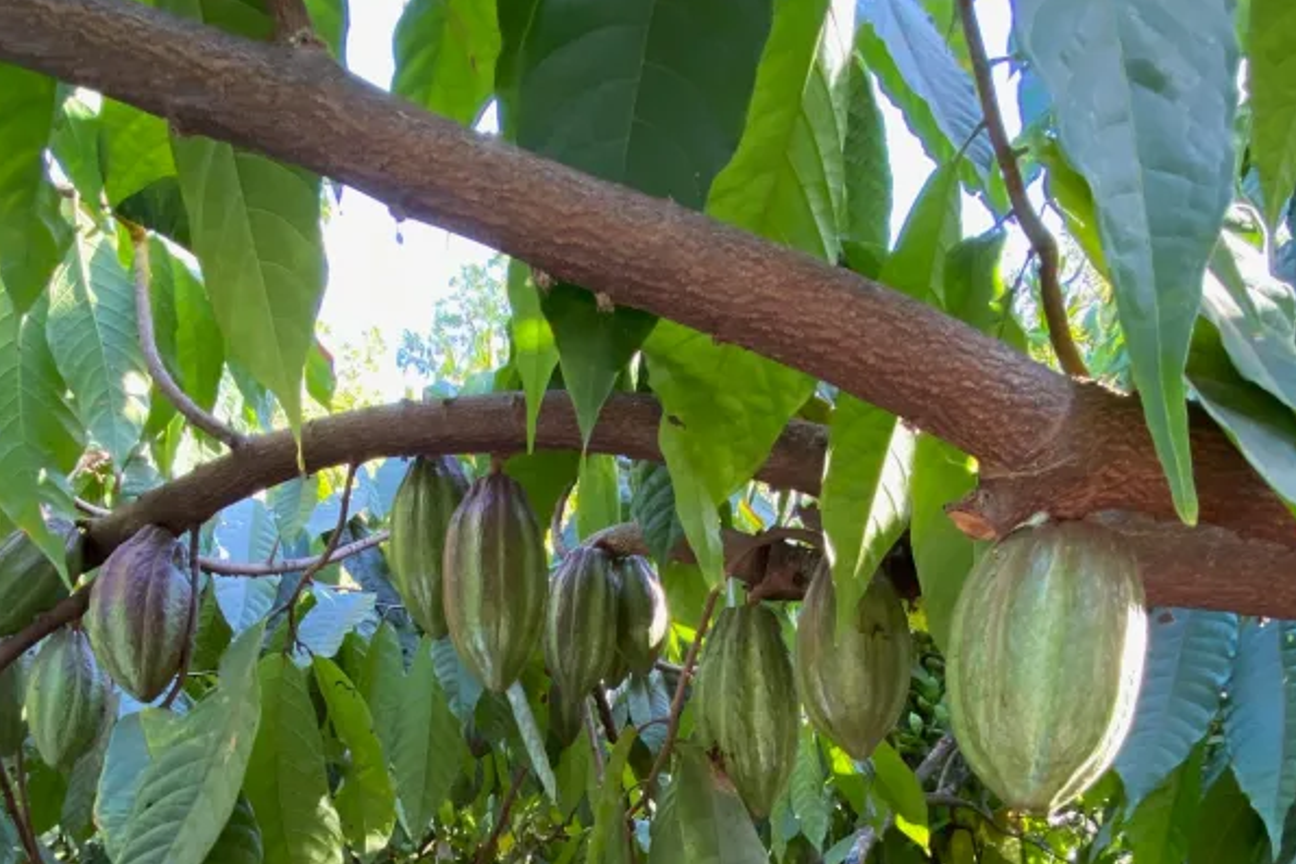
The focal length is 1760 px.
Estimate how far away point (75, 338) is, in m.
1.402
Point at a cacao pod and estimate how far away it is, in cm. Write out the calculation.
Pixel: (1046, 662)
Endpoints: (1022, 808), (1070, 523)
Size in pixels = √((1070 - 1022)² + (808 - 523)²) = 289 px
Physical size ≈ 15.2 cm
Distance from the camera = focal length × physical size / size in pixels = 1760 × 15.2 / 289 = 92.6 cm
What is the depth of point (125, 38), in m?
0.829
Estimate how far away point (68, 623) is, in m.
1.453
